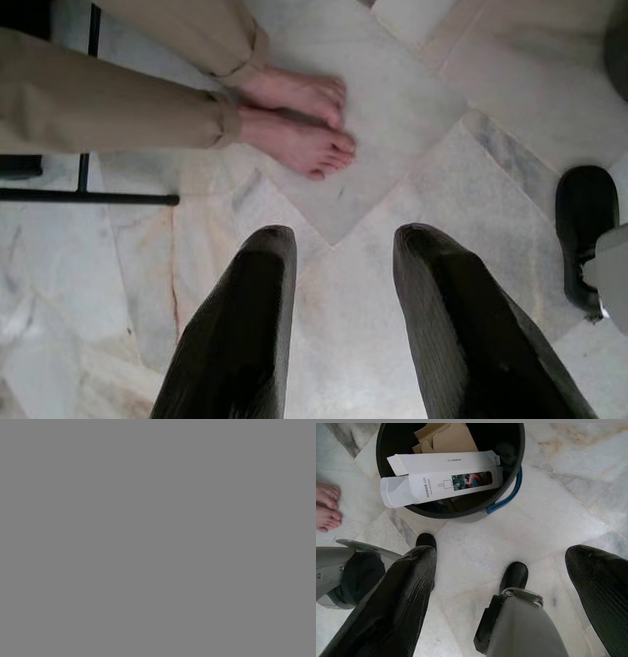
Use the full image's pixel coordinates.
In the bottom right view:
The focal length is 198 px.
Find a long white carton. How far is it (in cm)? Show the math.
Pixel: (442, 476)
Edges: (436, 453), (444, 498)
Size in the image = sqrt((444 - 436)^2 + (498 - 453)^2) = 46 px
Physical size ≈ 10.2 cm
Depth = focal length * physical size / size in the image = 198 * 10.2 / 46 = 43.9 cm
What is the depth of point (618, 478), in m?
0.587
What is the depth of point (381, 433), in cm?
39.0
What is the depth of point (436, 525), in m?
0.653
